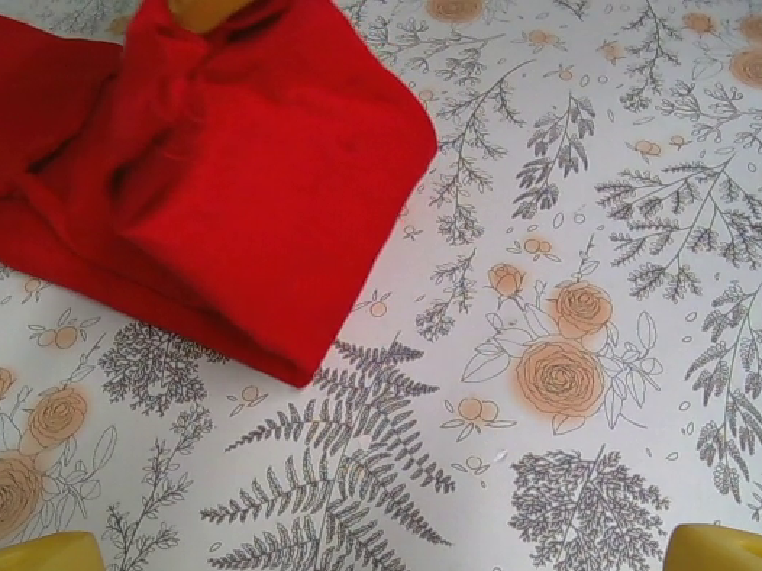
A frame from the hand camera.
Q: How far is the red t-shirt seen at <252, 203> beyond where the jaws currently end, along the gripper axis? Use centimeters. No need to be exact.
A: 17 cm in the pointing direction.
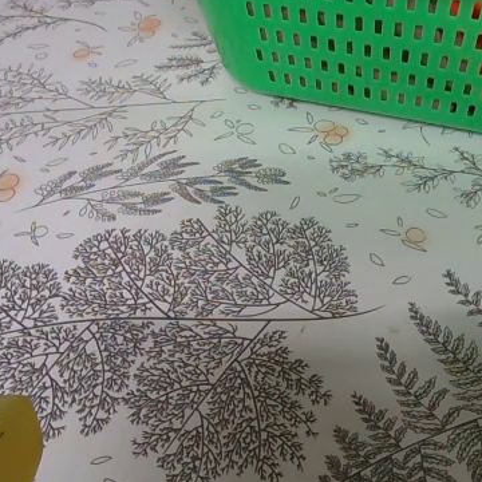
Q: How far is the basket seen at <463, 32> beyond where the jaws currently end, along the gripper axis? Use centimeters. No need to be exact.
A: 13 cm in the pointing direction.
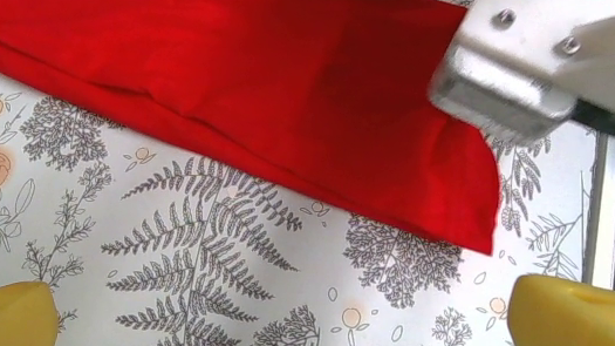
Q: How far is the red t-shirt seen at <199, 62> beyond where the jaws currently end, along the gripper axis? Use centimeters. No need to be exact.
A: 20 cm in the pointing direction.
